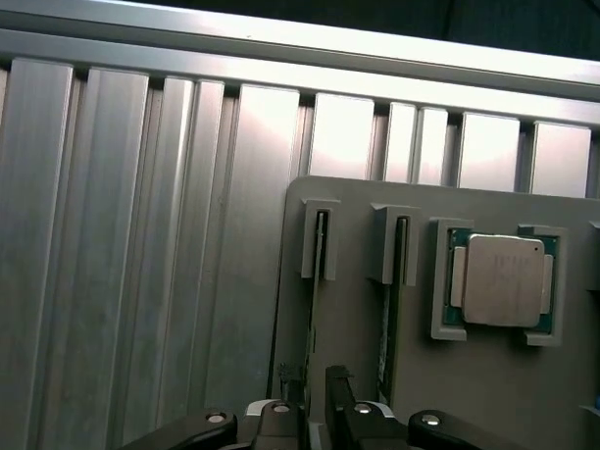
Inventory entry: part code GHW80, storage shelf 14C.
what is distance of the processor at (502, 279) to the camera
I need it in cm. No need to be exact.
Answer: Approximately 18 centimetres.
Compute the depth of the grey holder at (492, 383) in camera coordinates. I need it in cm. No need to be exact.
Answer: About 19 centimetres.
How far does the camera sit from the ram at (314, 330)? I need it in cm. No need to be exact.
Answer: 17 centimetres, roughly.
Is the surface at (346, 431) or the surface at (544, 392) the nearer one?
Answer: The surface at (346, 431) is nearer.
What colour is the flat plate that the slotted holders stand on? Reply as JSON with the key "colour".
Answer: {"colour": "grey"}
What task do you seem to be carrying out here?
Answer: You seem to be handling computer parts held upright in a grey fixture.
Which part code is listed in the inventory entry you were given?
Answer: The part code listed is GHW80.
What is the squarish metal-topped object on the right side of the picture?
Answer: It is a computer processor.
